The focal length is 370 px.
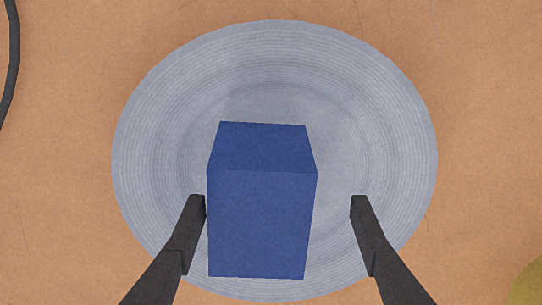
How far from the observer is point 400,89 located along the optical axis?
5.59 inches

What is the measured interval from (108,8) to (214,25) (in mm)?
41

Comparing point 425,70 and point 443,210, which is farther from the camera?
point 443,210

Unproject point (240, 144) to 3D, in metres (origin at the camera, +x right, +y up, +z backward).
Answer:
(-0.012, 0.003, -0.141)

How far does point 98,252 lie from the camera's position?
19.8cm

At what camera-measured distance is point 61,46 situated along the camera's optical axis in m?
0.149

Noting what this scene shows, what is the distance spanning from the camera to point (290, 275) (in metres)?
0.145

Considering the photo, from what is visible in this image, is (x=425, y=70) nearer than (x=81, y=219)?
Yes

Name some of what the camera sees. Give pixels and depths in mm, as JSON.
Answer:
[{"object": "block", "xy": [260, 200], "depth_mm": 128}, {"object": "plate", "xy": [286, 86], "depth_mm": 152}]

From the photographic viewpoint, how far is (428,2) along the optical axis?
14.4 cm

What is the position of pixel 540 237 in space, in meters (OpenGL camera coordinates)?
(0.147, -0.046, -0.199)

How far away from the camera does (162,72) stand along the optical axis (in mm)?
137

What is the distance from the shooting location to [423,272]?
0.209 metres

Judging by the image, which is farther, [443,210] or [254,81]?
[443,210]

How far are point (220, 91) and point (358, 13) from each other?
0.063 metres

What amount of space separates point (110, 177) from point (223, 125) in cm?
6.6

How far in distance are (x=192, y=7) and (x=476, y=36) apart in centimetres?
11.6

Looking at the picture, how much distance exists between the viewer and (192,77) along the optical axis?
14.2 cm
